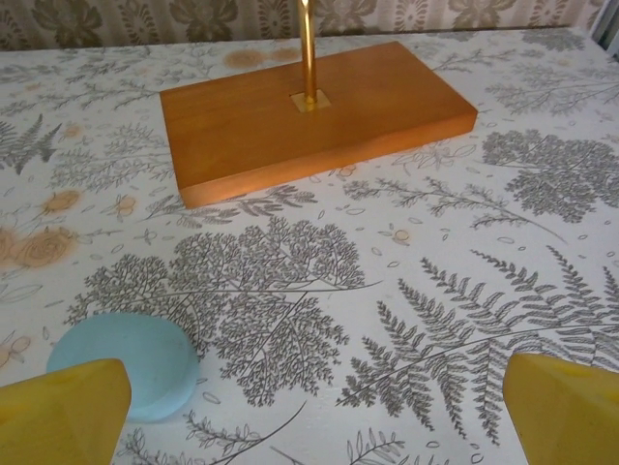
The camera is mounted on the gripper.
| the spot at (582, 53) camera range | 13.8 in |
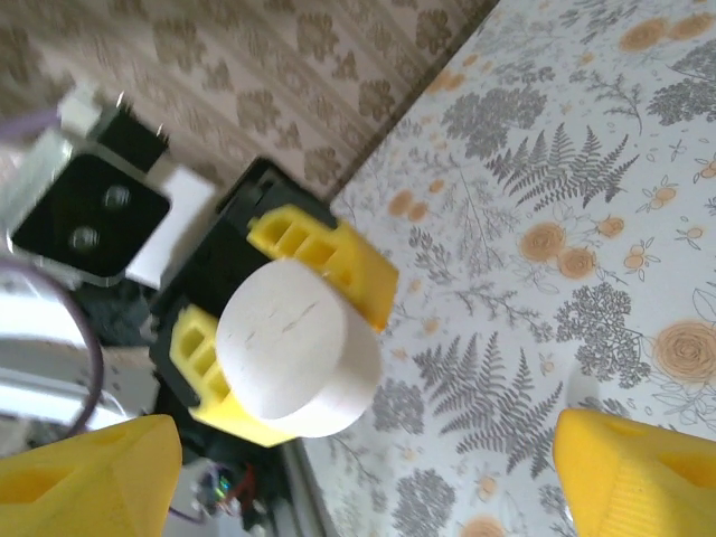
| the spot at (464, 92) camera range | 23.3 in |
